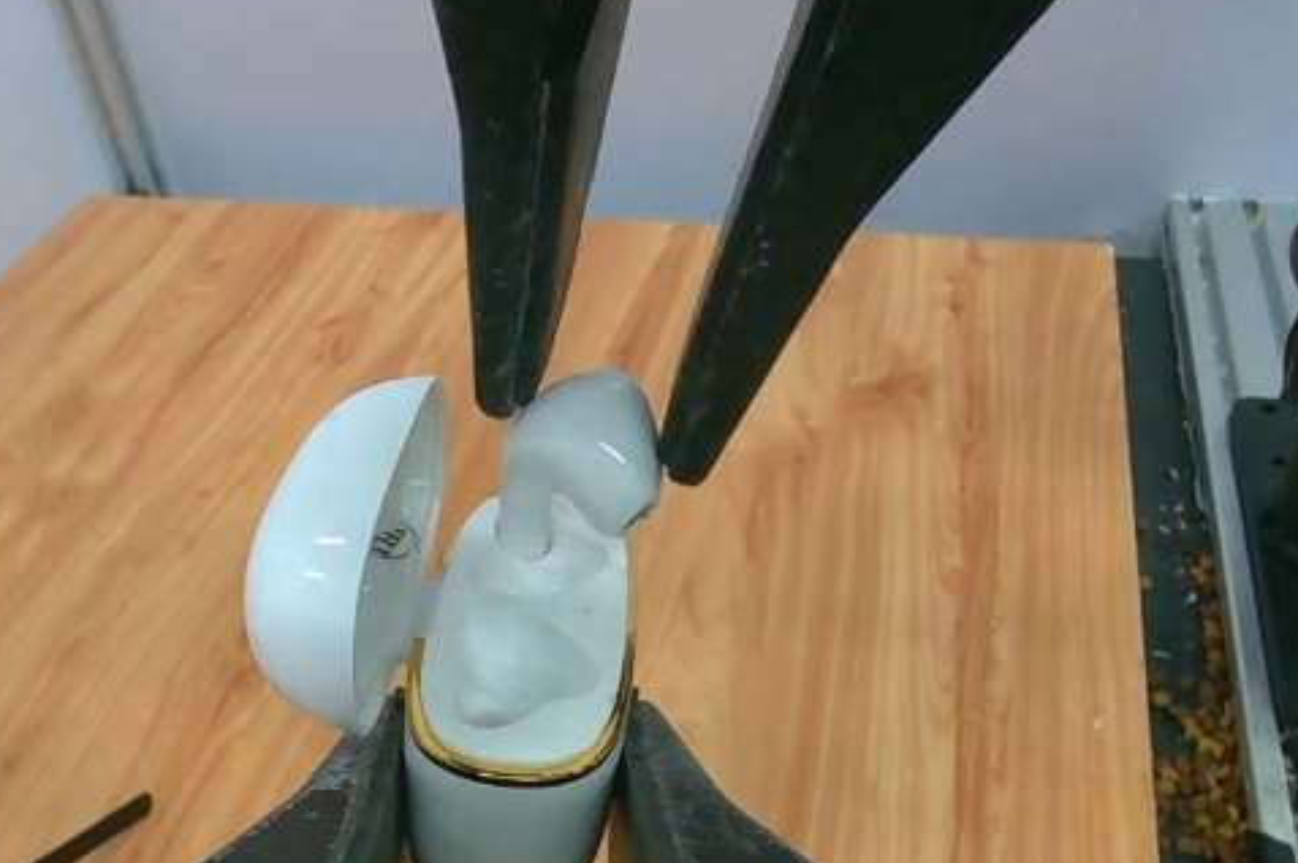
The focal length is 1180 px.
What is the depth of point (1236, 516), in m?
0.514
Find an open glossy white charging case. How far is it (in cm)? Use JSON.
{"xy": [522, 750], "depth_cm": 11.1}
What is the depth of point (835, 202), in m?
0.095
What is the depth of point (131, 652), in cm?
53.1
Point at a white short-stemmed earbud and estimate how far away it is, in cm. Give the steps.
Location: (579, 451)
Edge pixels: (555, 383), (589, 522)
Span in pixels = √((589 - 555)² + (522 - 383)²) = 143 px
True span ≈ 1.6 cm
Distance = focal length × true span / span in pixels = 1180 × 1.6 / 143 = 13.2 cm
